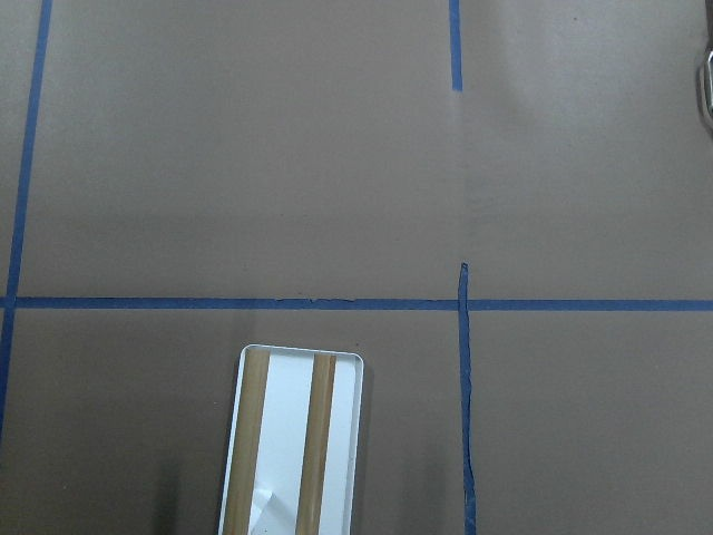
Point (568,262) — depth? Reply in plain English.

Close to 0.472 meters.

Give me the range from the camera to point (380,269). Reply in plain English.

The camera is 0.469 meters from point (380,269).

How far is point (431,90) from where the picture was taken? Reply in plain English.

Estimated at 0.498 meters.

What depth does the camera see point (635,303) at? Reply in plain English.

Approximately 0.468 meters.

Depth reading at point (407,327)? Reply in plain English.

0.460 meters from the camera.

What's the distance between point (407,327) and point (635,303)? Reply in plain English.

Straight line: 0.208 meters.

